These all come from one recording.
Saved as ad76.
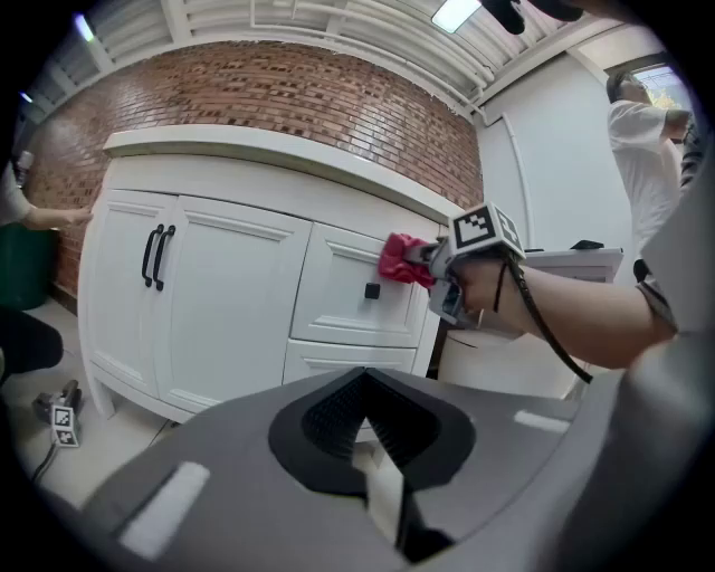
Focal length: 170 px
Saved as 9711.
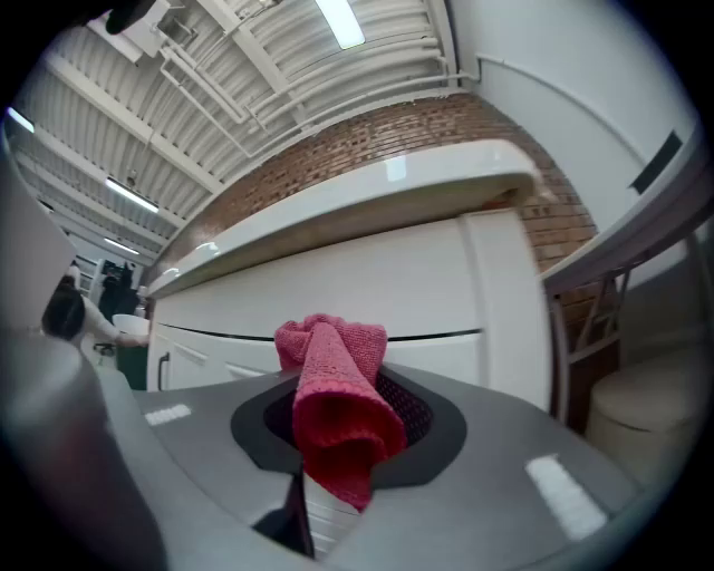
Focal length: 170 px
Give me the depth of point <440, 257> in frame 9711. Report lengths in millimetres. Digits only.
128
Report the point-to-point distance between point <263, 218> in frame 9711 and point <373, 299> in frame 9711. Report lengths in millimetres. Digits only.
153
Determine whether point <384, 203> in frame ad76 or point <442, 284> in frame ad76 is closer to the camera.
point <442, 284> in frame ad76
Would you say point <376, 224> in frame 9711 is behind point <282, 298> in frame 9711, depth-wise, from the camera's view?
No
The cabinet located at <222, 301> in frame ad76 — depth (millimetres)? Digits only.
254
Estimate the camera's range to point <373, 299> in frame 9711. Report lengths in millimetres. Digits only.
138
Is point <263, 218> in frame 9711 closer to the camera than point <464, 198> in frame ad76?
Yes
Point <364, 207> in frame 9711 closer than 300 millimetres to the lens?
Yes
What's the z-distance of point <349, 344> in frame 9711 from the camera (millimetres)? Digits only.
100
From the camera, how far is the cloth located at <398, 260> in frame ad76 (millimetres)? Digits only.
326
